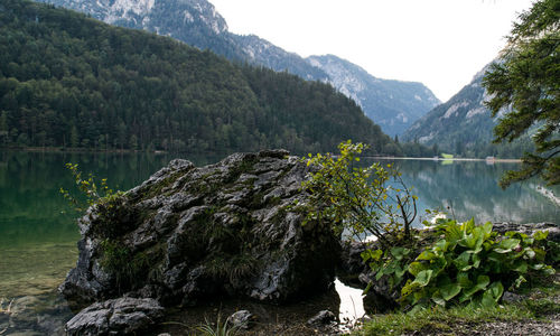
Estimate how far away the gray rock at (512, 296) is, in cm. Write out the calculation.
Edge pixels: (502, 296), (522, 299)
True span ≈ 29.4 cm
Span in pixels = √((522 − 502)² + (299 − 296)²) = 20 px
Focal length ≈ 330 px
Distance from the camera = focal length × true span / span in pixels = 330 × 29.4 / 20 = 485.1 cm
